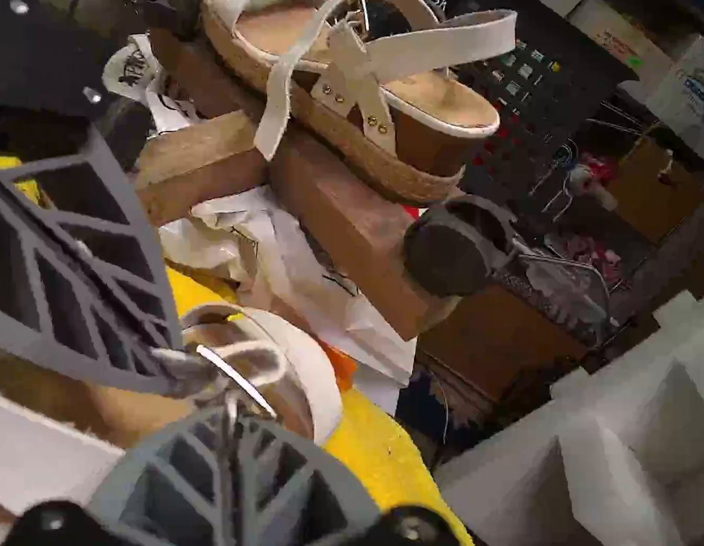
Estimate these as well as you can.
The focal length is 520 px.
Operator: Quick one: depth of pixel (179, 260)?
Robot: 12.8 in
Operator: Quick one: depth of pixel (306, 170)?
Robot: 12.7 in
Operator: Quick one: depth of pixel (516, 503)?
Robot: 43.3 in
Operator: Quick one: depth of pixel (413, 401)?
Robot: 76.1 in
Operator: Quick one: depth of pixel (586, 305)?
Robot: 69.2 in
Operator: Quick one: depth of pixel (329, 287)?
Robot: 14.3 in
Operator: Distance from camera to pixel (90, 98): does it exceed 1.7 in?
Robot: Yes
